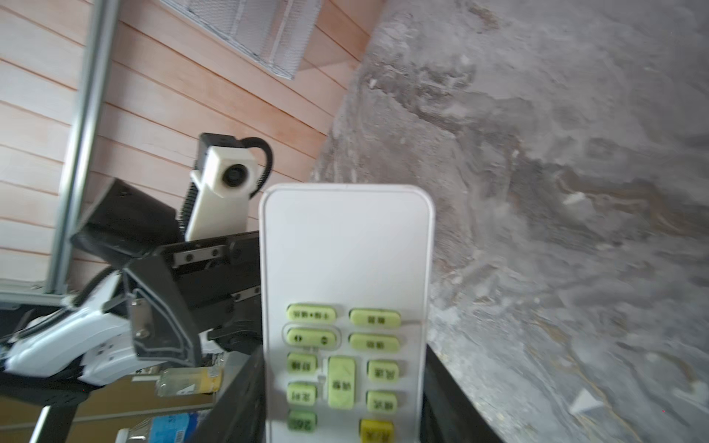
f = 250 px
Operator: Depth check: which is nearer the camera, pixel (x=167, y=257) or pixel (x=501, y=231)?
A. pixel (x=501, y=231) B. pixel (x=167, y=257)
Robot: B. pixel (x=167, y=257)
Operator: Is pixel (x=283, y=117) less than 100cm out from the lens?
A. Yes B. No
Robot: A. Yes
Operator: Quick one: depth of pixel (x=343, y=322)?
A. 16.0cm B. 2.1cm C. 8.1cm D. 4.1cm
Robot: C. 8.1cm
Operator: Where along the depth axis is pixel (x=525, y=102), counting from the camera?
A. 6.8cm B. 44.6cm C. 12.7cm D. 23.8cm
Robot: D. 23.8cm
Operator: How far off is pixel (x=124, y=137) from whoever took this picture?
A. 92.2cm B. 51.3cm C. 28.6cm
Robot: B. 51.3cm
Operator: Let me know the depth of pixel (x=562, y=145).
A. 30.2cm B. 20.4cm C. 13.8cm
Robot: B. 20.4cm
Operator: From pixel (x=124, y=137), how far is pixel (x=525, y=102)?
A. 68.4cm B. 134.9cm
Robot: A. 68.4cm
